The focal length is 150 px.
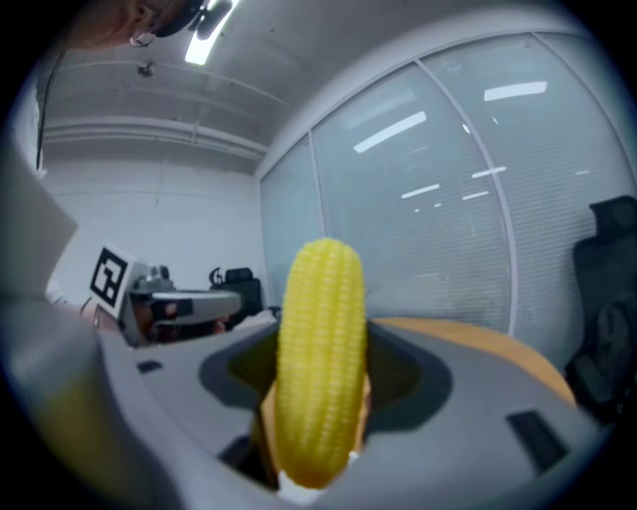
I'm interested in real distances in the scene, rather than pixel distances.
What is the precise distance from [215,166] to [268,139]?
0.87 m

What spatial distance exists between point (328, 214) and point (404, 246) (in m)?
0.59

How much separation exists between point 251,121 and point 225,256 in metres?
2.31

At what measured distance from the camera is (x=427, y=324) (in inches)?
23.79

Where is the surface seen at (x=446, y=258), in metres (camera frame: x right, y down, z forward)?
(0.603, 0.030, 0.598)

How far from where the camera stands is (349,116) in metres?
0.91

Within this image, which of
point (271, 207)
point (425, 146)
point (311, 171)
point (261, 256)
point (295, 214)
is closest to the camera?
point (425, 146)

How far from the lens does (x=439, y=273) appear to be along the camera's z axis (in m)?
0.62

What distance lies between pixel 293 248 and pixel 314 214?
0.42 m

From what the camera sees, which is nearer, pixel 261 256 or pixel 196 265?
pixel 196 265

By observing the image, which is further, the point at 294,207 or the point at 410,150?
the point at 294,207

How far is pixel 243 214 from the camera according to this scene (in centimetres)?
193.3

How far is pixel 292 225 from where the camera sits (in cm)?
146.1

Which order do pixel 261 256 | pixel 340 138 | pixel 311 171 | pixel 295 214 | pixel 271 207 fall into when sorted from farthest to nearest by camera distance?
pixel 261 256 → pixel 271 207 → pixel 295 214 → pixel 311 171 → pixel 340 138

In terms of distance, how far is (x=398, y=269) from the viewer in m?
0.78

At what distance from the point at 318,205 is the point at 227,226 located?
1.32 metres

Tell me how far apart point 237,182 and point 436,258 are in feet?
8.15

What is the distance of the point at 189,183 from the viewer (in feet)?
4.92

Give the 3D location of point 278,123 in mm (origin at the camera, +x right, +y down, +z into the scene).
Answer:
(-581, -1766, 1639)

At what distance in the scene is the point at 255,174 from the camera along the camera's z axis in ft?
6.92

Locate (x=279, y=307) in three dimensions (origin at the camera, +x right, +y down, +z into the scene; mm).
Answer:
(-477, 632, 1634)

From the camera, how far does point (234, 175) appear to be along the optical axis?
1945 millimetres

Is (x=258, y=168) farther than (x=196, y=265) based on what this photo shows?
Yes
